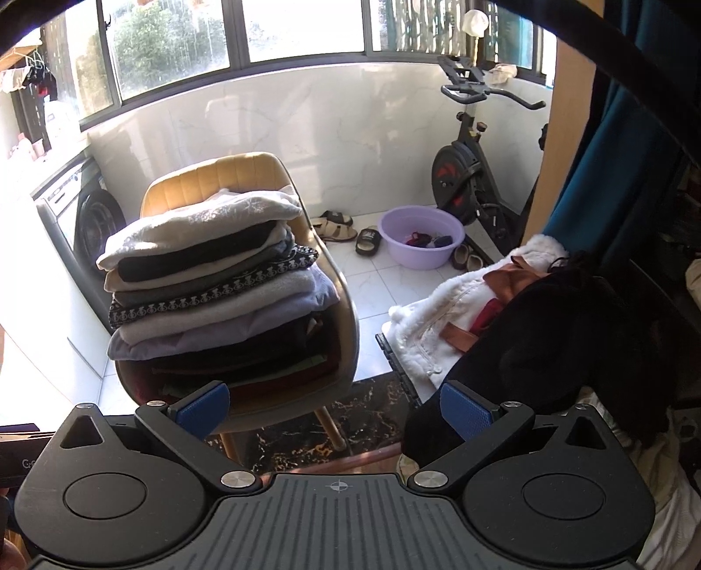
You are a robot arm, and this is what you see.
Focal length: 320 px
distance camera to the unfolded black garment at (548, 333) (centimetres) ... 52
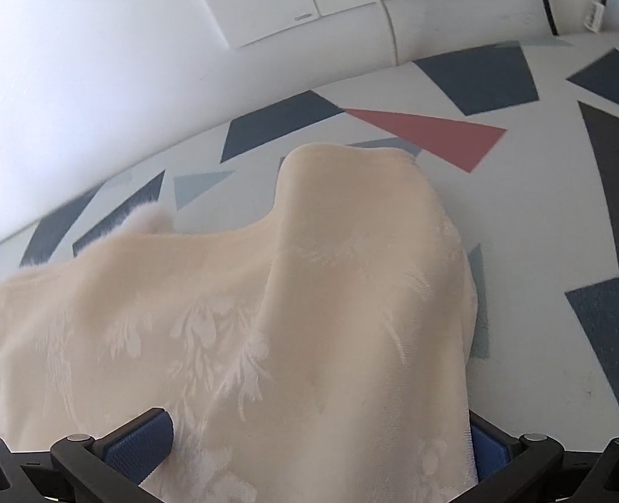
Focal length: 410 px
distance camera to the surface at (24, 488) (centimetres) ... 5
